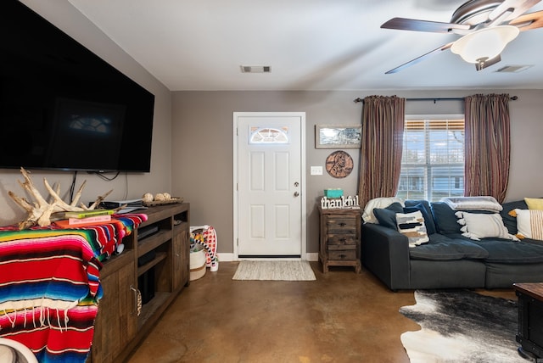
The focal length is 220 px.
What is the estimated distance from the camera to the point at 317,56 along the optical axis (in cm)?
234

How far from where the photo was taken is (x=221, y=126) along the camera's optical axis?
326 centimetres

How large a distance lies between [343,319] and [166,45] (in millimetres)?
2948

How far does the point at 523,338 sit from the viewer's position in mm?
1487

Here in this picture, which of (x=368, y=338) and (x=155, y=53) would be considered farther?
(x=155, y=53)

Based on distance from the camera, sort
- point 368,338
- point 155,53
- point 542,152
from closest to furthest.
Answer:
point 368,338, point 155,53, point 542,152

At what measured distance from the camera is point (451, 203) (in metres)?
2.93

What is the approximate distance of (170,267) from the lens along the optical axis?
211 centimetres

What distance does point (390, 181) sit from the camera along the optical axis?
311 centimetres

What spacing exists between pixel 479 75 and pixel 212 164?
365cm

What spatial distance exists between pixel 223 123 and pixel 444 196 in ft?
11.1

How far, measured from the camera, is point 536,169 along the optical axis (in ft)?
10.4

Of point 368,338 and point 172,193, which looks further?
point 172,193

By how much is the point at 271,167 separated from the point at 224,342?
2159 mm

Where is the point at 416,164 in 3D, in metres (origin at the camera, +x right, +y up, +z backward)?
(2.12, 0.25, -3.29)

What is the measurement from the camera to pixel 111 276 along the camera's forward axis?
4.21 feet

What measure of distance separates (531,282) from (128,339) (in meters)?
3.60

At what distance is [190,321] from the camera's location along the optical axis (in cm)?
187

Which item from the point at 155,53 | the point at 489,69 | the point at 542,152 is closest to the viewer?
the point at 155,53

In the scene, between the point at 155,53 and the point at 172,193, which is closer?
the point at 155,53

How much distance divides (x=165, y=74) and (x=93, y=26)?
0.92m

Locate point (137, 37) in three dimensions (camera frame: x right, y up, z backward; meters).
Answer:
(-1.20, 1.30, -2.02)

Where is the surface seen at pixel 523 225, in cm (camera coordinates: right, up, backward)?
(297, -51, -265)
